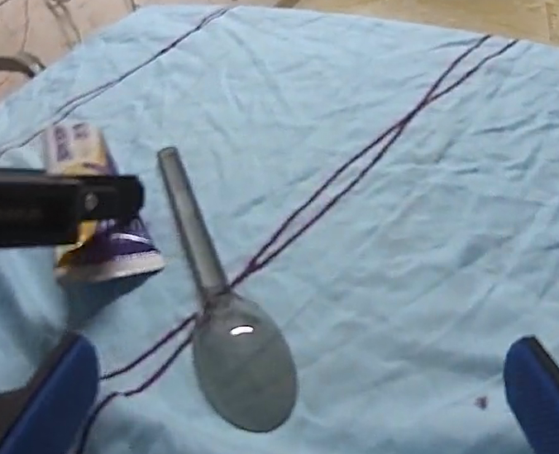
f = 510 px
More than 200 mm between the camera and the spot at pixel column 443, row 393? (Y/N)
N
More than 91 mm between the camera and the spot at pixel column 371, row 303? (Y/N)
Y
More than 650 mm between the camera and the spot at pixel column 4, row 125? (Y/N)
N
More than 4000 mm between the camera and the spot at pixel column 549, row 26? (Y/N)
N
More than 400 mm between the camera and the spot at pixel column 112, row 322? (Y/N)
N
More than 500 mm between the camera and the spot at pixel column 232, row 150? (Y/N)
N
